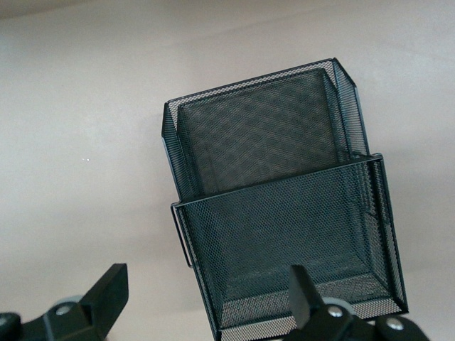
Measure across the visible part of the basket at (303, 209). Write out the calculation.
Actual size ≈ 25.8 cm
Edges: (176, 224), (386, 181)
Size in the image = √((386 − 176)² + (224 − 181)²) = 214 px
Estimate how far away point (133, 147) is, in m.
0.48
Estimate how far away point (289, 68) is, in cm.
40.9
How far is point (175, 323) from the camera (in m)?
0.52
